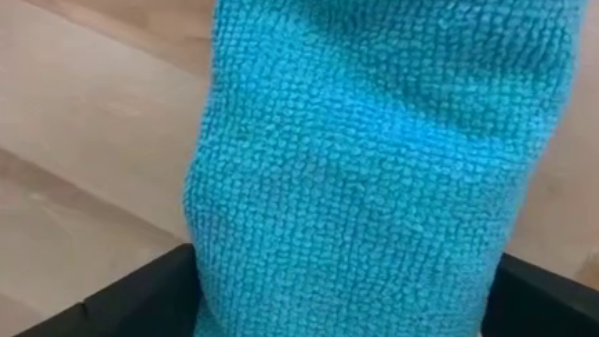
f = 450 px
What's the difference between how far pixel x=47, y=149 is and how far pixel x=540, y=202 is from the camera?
Roughly 3.7 centimeters.

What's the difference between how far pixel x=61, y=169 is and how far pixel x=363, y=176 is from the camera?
Roughly 5.9 centimeters.

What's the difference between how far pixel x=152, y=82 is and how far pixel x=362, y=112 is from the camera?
Roughly 4.5 centimeters.

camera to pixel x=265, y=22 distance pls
Roughly 8.8 centimeters.

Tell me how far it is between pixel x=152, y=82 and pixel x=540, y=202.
Roughly 10.6 centimeters.

